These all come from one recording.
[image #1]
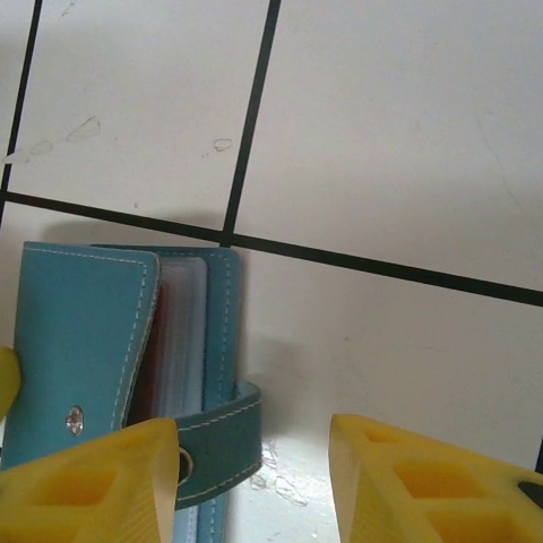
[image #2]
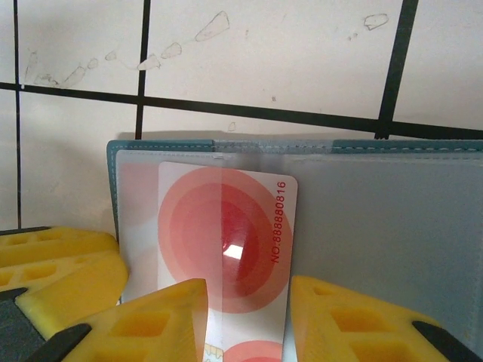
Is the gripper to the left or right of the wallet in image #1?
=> Right.
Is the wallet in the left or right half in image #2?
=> Right.
